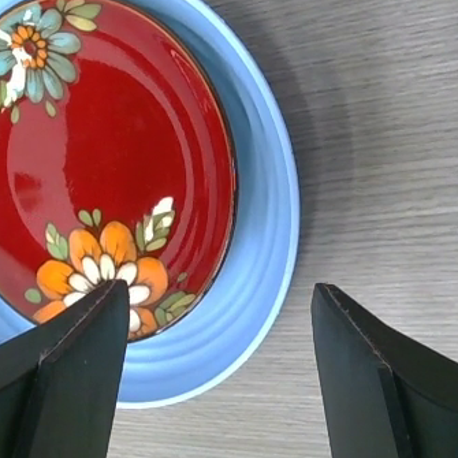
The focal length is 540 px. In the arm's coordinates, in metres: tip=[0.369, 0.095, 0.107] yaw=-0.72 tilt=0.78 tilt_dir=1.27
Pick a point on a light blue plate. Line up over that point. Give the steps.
Light blue plate: pixel (190, 357)
Where the gripper would land: (282, 247)
Gap right in the picture: about -0.046 m
Gap up in the picture: about -0.059 m
Picture right, in the arm's axes = (cos(yaw), sin(yaw)) = (cos(-0.72), sin(-0.72)) = (0.752, -0.659)
Picture up, in the arm's axes = (-sin(yaw), cos(yaw)) = (0.659, 0.752)
Move = gap right * picture right + gap up * picture up = -0.046 * (0.752, -0.659) + (-0.059) * (0.659, 0.752) = (-0.073, -0.014) m
New position = tip + move = (0.369, 0.095) + (-0.073, -0.014) = (0.296, 0.081) m
Distance to move = sqrt((-0.073)^2 + (-0.014)^2) = 0.074 m
Already lined up (within 0.02 m)? 0.074 >= 0.02, so no
